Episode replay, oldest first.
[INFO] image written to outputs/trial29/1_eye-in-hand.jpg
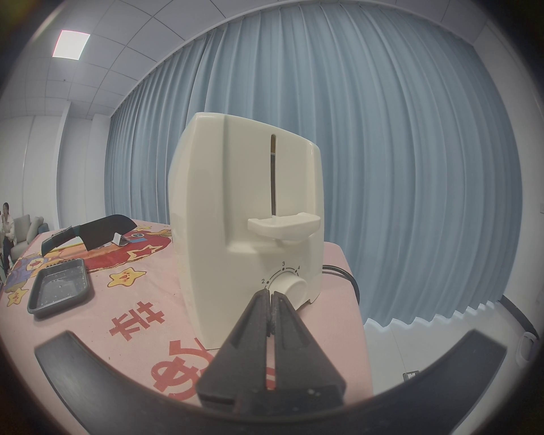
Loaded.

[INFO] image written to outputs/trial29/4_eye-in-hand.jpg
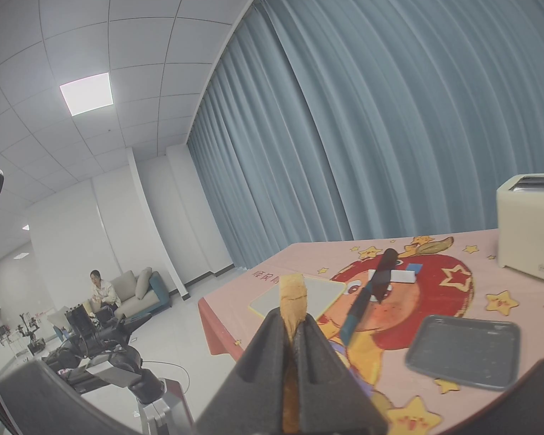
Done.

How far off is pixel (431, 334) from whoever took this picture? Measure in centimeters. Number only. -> 18
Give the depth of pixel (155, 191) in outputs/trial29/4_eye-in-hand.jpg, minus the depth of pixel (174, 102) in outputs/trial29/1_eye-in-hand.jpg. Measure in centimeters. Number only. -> 246
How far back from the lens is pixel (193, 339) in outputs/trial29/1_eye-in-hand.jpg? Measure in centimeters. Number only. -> 9
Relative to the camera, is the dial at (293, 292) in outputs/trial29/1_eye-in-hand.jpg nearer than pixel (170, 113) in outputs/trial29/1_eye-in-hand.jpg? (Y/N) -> Y
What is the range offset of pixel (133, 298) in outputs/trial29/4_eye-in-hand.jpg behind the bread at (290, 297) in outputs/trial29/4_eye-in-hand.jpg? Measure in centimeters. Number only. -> 252
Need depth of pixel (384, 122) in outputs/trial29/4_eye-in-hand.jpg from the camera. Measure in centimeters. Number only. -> 82
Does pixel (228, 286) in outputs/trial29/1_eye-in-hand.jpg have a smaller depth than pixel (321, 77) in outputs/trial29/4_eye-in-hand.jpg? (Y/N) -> Y
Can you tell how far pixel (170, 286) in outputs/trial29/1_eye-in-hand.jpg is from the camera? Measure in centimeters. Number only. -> 15
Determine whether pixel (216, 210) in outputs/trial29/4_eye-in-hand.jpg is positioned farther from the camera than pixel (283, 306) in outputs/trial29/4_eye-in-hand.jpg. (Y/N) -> Y
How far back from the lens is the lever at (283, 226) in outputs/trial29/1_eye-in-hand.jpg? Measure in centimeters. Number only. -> 8
